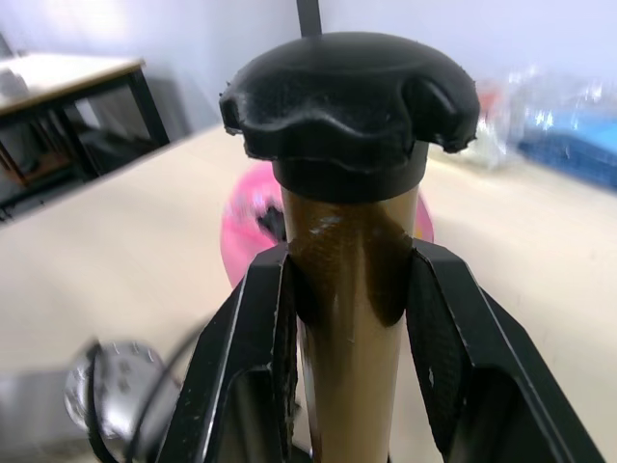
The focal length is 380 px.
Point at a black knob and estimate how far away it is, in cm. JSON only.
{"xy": [350, 95], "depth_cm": 6.0}
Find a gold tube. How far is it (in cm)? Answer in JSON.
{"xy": [350, 281], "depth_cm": 7.9}
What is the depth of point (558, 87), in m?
0.550
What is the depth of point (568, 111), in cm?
49.0
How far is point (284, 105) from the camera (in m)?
0.061
